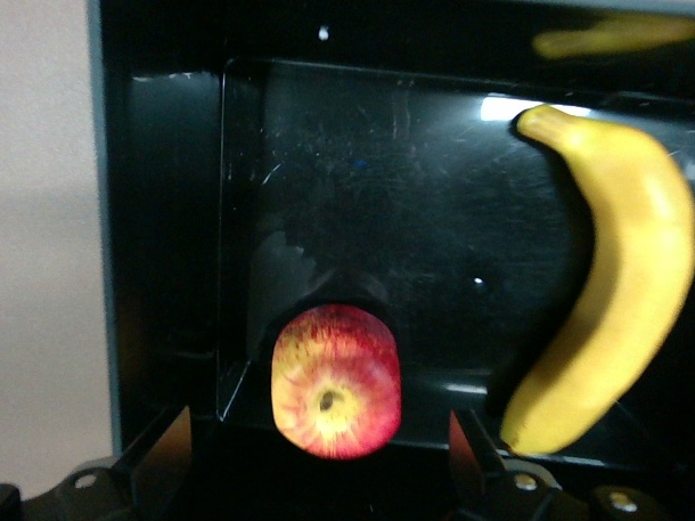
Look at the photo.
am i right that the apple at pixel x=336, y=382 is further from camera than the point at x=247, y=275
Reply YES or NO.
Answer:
NO.
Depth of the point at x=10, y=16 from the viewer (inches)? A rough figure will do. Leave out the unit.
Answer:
9
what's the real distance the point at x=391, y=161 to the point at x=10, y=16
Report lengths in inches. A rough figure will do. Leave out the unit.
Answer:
8
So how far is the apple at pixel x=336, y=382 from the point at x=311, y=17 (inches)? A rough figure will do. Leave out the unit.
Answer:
6
